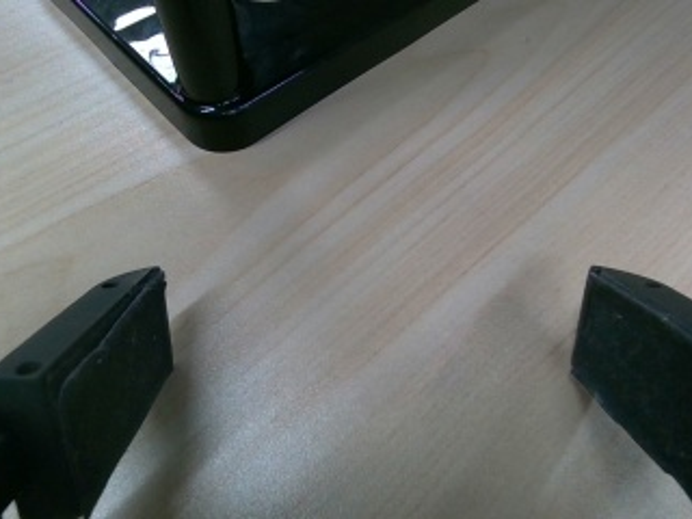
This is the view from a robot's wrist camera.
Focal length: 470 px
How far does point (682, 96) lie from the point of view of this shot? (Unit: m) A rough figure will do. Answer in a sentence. Relative to the camera, point (682, 96) sits at a depth of 0.14 metres.
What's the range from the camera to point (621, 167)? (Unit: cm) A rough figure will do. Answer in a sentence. Seen from the camera, point (621, 167) lies at a depth of 13 centimetres.
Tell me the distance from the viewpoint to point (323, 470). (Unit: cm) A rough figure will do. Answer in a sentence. Point (323, 470) appears at a camera distance of 9 centimetres.
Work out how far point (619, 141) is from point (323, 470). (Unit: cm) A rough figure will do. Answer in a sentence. The real-world distance between point (619, 141) and point (323, 470) is approximately 12 centimetres.
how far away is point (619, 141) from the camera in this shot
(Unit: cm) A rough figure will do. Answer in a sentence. From the lens, point (619, 141) is about 13 centimetres away.
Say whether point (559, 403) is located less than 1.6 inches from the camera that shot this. No
